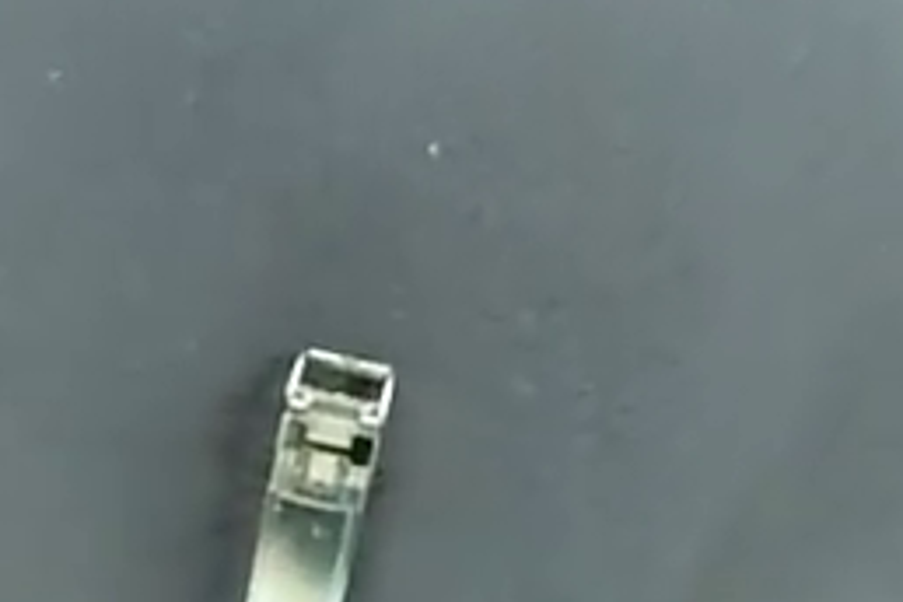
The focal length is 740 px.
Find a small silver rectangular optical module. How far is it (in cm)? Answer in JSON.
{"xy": [334, 397], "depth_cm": 10.3}
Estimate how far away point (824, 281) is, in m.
0.105
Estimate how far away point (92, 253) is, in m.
0.106
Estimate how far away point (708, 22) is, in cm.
10.4
